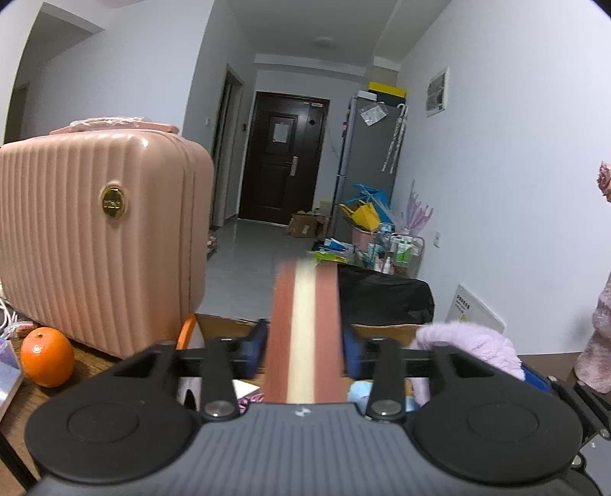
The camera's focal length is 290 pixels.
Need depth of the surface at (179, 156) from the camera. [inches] 9 inches
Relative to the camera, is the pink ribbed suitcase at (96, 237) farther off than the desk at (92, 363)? no
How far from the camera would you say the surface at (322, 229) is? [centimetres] 396 centimetres
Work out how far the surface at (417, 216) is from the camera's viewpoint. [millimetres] 1947 millimetres
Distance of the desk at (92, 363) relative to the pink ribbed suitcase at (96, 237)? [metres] 0.15 metres
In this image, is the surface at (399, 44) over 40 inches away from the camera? yes
